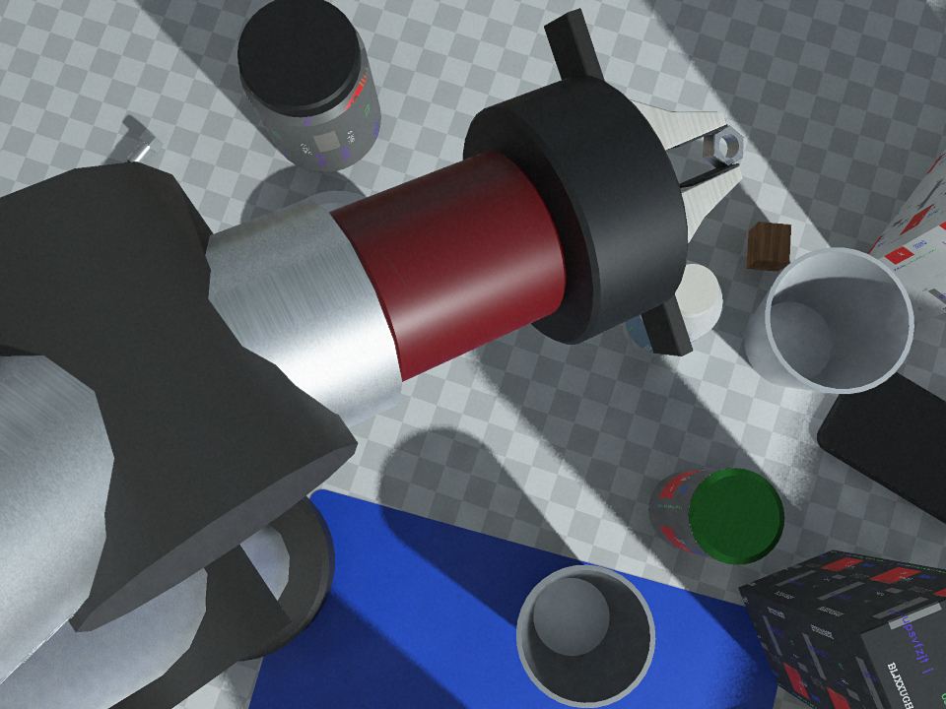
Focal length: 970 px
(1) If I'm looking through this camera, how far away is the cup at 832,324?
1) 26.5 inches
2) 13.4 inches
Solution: 1)
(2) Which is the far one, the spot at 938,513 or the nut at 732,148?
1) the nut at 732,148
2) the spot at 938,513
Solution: 2)
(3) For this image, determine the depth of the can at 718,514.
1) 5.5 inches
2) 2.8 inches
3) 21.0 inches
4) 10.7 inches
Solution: 3)
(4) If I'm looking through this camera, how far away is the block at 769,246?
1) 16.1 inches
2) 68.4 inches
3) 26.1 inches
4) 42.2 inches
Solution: 3)
